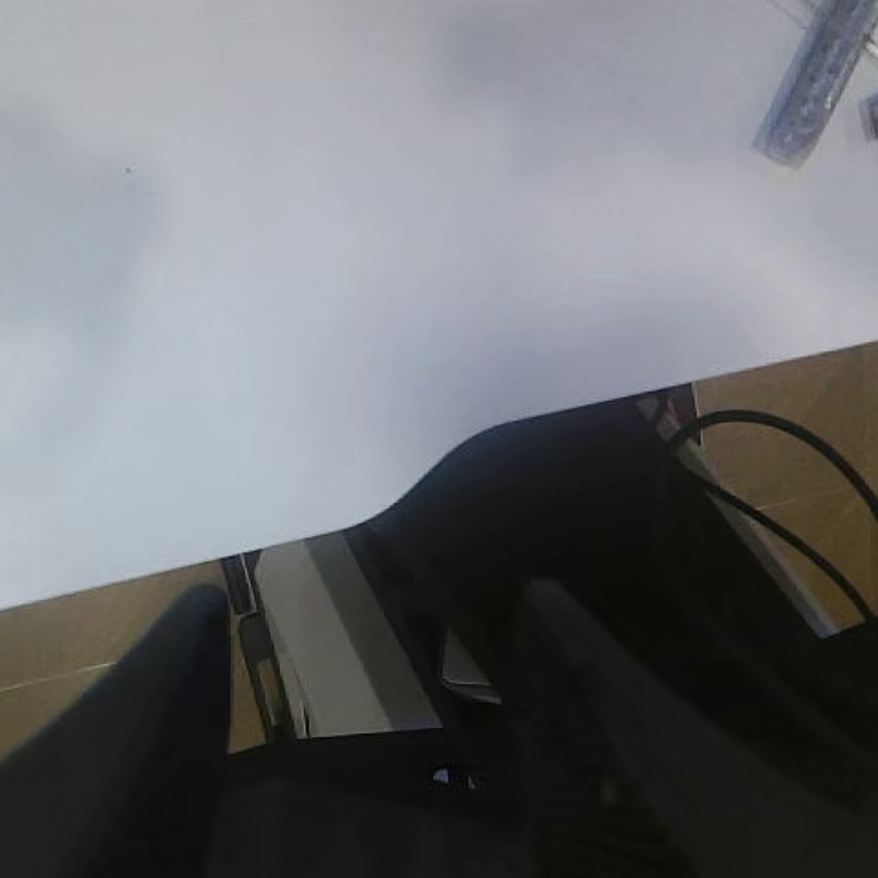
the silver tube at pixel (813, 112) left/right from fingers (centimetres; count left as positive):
-15
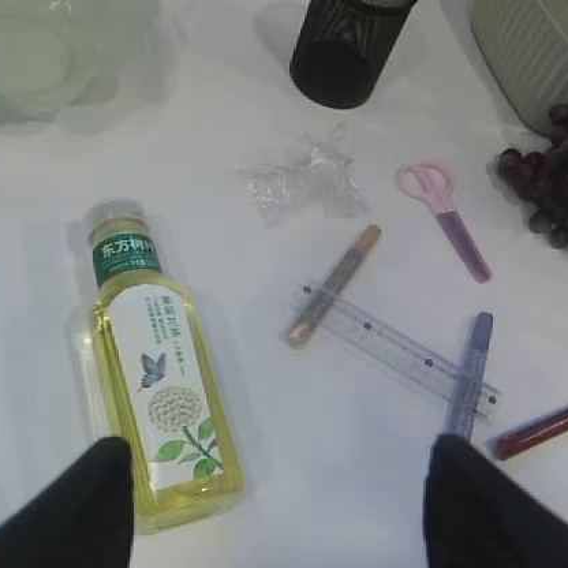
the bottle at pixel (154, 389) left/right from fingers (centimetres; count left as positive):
6
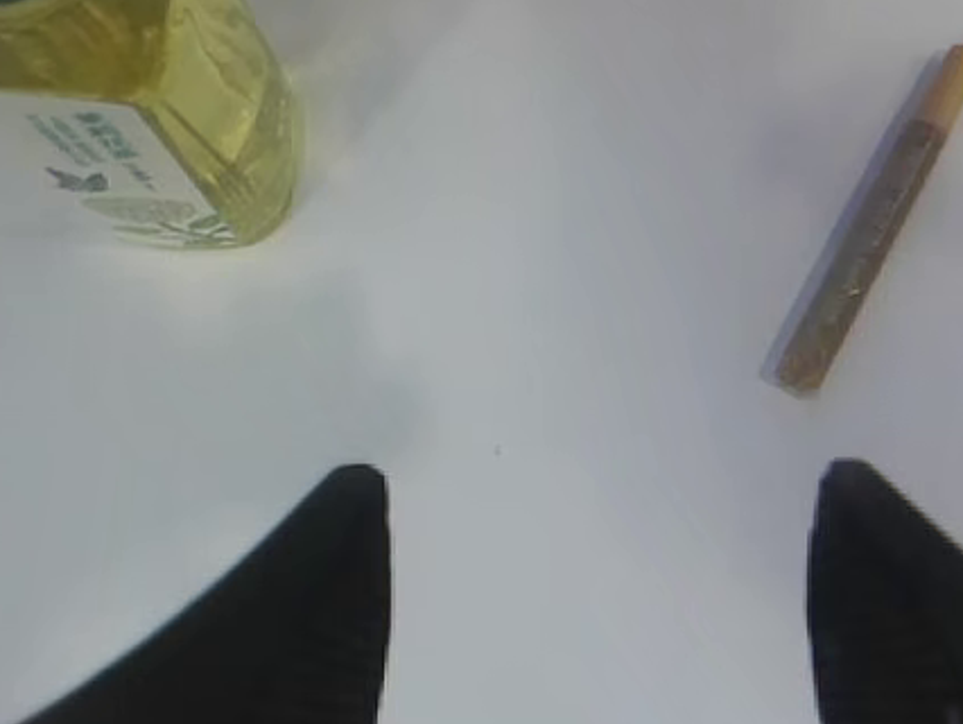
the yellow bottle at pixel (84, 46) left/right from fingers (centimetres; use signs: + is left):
10
